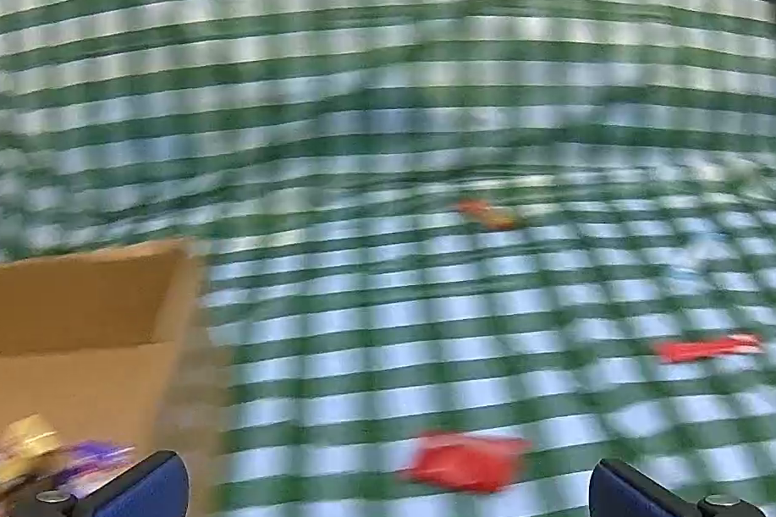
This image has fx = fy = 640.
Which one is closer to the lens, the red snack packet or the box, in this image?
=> the red snack packet
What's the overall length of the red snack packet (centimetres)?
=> around 8.0 centimetres
